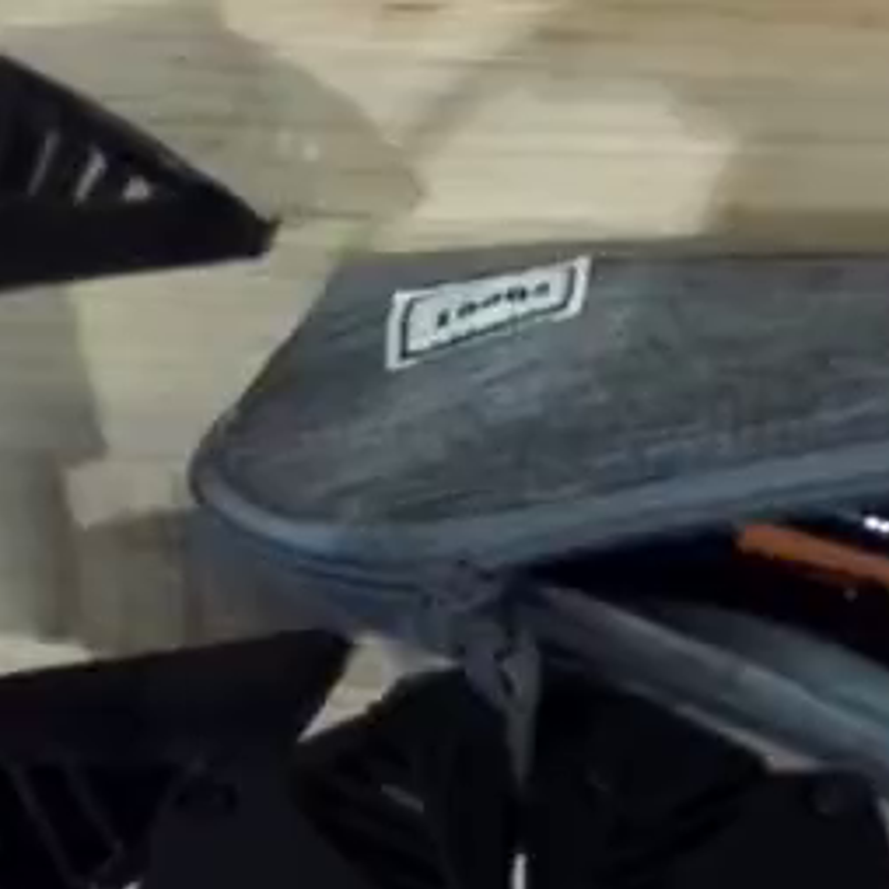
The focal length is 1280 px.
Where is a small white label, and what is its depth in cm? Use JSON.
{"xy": [460, 313], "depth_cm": 22.4}
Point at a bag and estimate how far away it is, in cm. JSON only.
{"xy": [530, 407], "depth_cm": 20.5}
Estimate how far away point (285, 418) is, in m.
0.226
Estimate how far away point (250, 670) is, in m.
0.208
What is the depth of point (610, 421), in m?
0.197
